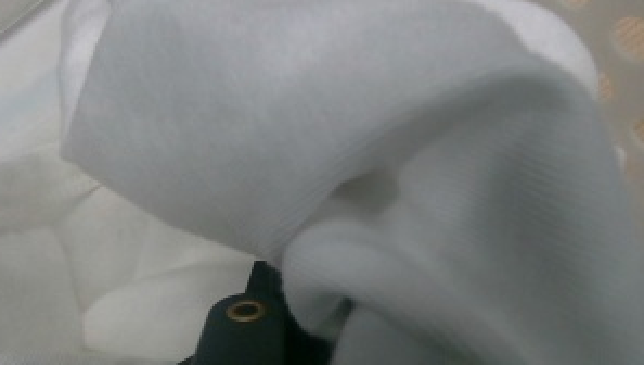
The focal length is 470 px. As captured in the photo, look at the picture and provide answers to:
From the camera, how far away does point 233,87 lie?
3.07 inches

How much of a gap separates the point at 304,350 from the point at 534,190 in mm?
44

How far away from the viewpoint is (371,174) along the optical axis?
0.250 feet

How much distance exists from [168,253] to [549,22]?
133mm

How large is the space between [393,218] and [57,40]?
0.14 m

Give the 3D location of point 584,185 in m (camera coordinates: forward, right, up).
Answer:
(0.062, 0.035, 0.000)

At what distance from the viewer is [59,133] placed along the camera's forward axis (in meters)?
0.14

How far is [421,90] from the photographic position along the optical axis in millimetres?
65

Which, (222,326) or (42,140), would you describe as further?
(42,140)

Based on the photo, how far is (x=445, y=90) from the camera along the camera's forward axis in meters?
0.07

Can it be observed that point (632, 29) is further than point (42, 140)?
No

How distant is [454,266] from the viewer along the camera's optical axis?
70 mm

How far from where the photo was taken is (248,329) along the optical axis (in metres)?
0.07

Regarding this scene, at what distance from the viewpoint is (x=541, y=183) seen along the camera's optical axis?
0.06 m

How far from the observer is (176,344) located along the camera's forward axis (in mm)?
137

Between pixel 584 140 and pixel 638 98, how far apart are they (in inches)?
1.41

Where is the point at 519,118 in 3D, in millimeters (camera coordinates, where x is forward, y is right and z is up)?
(64, 27, 9)

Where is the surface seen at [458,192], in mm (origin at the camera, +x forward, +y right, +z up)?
(69, 20, -1)

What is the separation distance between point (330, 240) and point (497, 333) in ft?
0.09
